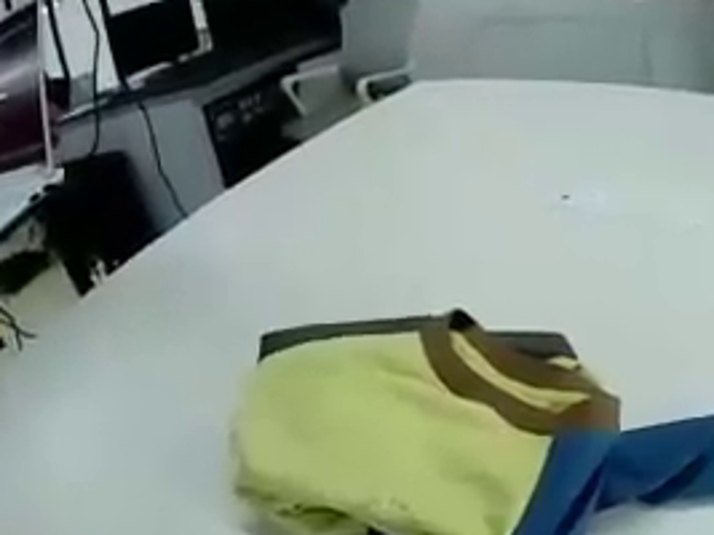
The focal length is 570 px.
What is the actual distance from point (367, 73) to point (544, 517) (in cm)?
230.1

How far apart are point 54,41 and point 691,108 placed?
5.79 m

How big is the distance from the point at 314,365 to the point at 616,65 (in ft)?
3.63

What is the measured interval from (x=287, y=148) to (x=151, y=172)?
2.089ft

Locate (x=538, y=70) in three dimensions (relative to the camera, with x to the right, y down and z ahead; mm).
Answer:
(406, -472, 1218)

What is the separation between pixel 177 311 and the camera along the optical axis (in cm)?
54.3

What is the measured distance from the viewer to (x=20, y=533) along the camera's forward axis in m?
0.33

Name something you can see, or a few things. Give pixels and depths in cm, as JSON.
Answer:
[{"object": "garment", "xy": [461, 445], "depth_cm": 27.1}]

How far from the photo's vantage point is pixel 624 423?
0.30 meters

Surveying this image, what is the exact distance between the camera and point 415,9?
7.046 ft

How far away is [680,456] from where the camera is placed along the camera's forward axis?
9.83 inches

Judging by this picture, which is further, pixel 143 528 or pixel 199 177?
pixel 199 177

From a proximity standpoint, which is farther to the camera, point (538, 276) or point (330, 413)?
point (538, 276)

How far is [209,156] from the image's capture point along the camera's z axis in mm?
2241

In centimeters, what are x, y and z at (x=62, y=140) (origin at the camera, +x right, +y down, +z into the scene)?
(-157.1, -71.6, 266.7)

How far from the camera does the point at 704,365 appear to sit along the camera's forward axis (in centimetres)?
32.8

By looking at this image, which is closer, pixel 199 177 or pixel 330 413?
pixel 330 413

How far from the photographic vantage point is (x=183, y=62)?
306.6cm
